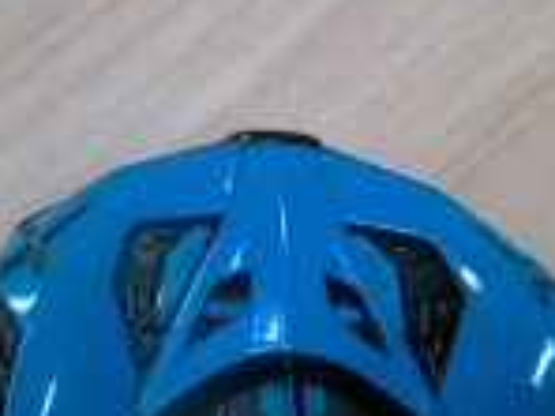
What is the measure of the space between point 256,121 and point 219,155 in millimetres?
22

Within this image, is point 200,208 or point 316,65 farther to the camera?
point 316,65

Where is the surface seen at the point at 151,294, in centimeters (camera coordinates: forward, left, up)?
(8.8, 1.4, -1.0)

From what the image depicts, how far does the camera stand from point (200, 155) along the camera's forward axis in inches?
4.04

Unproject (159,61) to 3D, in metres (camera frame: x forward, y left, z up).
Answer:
(0.124, 0.018, 0.022)

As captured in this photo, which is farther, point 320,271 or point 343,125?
point 343,125

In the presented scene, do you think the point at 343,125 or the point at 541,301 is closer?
the point at 541,301

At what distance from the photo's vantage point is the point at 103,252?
90mm

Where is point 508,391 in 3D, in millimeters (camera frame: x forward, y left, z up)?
(87, -24, -19)

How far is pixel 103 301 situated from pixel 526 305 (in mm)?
43

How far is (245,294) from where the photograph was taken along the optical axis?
0.09 m

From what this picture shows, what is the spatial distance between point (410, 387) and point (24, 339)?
0.135ft

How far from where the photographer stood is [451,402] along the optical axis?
89 mm

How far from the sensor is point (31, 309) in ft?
0.28

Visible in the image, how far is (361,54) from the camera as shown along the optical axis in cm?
13.1

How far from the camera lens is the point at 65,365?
8.1 cm

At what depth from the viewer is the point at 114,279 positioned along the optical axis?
0.09m

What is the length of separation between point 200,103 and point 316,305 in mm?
45

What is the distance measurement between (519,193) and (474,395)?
46mm

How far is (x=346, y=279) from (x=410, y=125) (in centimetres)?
4.2

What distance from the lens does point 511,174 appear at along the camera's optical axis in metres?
0.13
